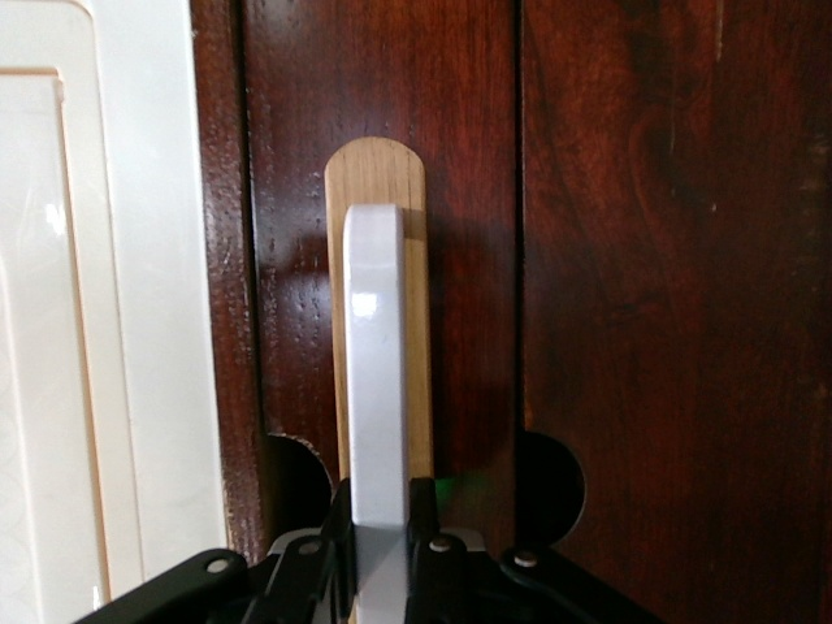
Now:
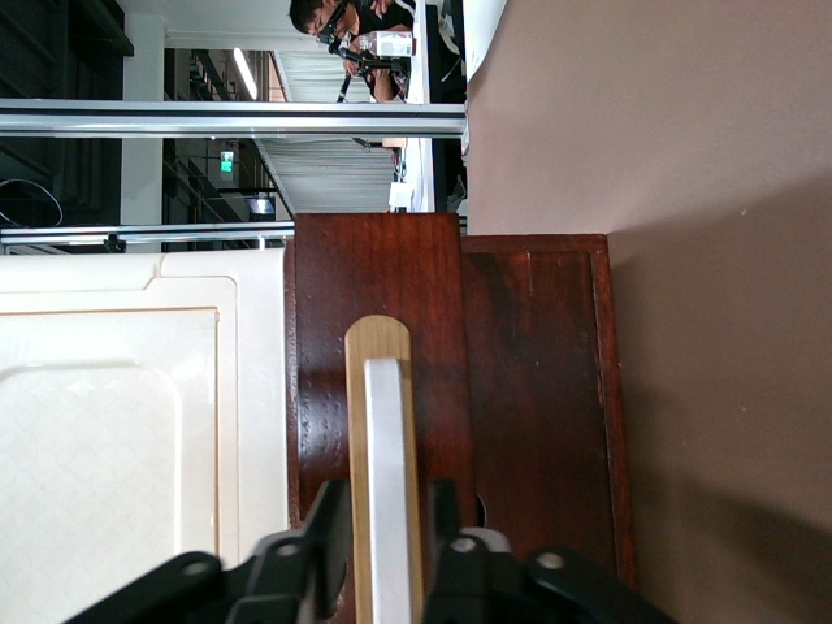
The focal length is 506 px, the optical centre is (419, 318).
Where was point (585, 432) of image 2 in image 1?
[794, 347]
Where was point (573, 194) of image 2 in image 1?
out of view
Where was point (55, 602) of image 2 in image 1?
out of view
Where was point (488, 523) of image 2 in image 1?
[588, 505]
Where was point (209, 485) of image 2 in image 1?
[75, 419]
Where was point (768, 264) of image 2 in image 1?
out of view
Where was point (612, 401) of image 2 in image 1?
out of view
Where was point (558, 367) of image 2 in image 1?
[756, 215]
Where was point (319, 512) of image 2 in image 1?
on the gripper
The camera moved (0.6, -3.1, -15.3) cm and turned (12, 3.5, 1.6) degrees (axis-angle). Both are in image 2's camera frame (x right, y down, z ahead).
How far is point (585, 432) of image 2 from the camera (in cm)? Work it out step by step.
Match in image 1: (794, 347)
Lens distortion: small
Without the rotation = (794, 347) rotated by (-12, -3.5, -1.6) degrees = (761, 442)
Disparity in x = 761 - 585 = 176 px
Pixels from centre = 761 - 419 = 342 px
Depth = (focal length * move right - pixels from centre * move ahead) / disparity = (506 * 0.6 - 342 * (-15.3)) / 176 = (303.6 - (-5232.6)) / 176 = 5536.2 / 176 = 31.5 cm
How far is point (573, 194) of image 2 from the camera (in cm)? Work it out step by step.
Match in image 1: out of view, so can't triangulate
Depth by eye: about 37.9 cm
